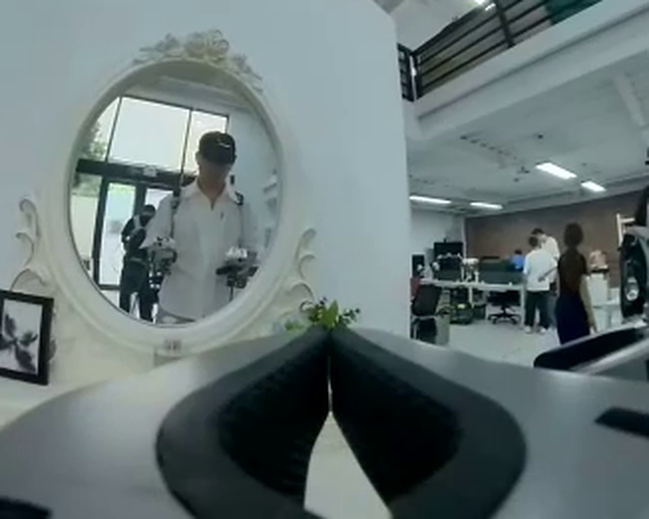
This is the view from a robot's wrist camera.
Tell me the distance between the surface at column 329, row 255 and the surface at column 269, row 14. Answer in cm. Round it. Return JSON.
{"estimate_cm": 70}
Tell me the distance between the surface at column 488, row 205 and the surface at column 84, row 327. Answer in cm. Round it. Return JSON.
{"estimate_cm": 586}
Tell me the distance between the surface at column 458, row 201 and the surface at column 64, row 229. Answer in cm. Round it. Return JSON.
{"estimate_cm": 535}
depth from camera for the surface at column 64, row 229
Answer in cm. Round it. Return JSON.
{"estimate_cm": 47}
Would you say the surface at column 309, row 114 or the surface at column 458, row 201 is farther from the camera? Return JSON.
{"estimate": "surface at column 458, row 201"}
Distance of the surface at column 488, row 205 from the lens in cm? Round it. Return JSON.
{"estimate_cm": 510}
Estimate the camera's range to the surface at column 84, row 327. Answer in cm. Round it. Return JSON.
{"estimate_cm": 50}
